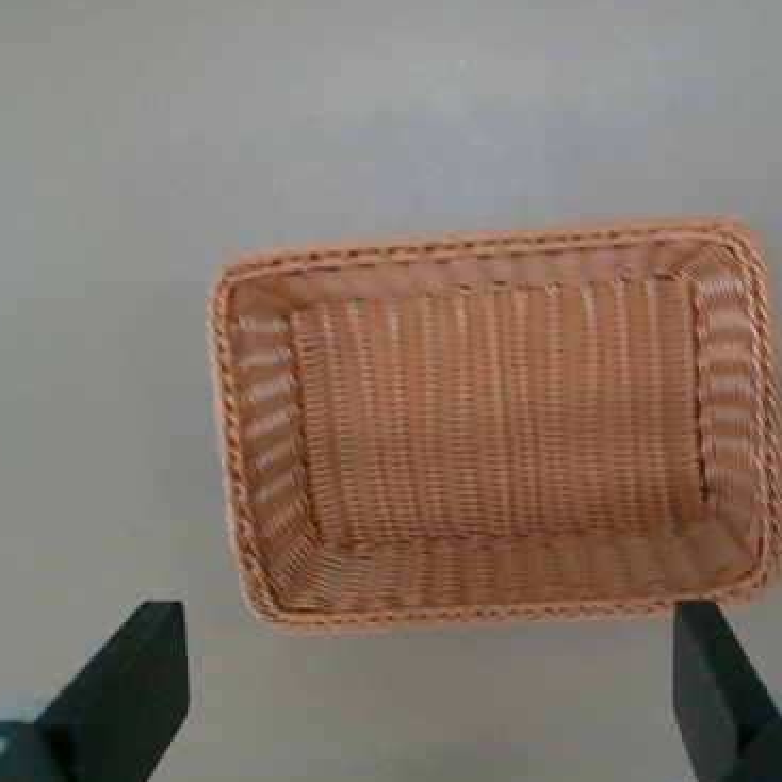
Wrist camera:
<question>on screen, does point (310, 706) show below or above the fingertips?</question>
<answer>below</answer>
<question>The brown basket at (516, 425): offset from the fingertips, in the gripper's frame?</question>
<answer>right: 1.3 inches, down: 2.1 inches and forward: 15.9 inches</answer>
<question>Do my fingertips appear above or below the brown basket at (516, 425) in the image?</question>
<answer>below</answer>
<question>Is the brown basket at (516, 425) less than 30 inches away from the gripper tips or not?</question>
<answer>yes</answer>
